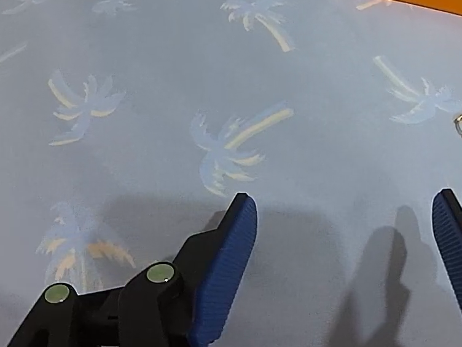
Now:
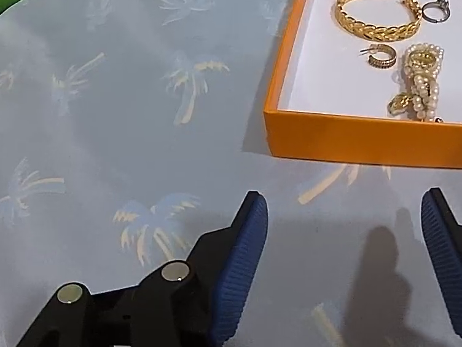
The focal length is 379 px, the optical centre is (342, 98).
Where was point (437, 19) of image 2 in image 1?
out of view
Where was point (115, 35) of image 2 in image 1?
out of view
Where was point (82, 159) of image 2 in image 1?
out of view
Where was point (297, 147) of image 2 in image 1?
out of view
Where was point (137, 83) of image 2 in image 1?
out of view
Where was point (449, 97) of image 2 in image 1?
out of view
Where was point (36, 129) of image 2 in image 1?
out of view
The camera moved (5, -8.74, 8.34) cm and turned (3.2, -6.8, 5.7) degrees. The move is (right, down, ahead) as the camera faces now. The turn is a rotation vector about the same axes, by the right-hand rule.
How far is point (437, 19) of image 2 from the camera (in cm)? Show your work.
Same point in image 1: out of view, so can't triangulate
Estimated depth ≈ 24.6 cm
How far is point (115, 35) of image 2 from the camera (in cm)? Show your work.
Same point in image 1: out of view, so can't triangulate
Estimated depth ≈ 22.8 cm
